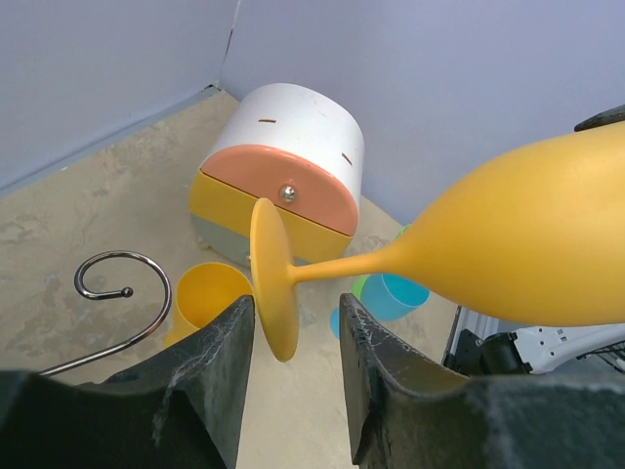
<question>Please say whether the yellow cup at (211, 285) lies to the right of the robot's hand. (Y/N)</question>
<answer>N</answer>
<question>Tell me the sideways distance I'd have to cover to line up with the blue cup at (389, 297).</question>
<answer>right: 10.6 centimeters</answer>
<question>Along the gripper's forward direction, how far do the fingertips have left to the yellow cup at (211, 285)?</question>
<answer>17.9 centimeters</answer>
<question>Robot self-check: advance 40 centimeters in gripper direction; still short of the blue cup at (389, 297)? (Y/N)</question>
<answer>N</answer>
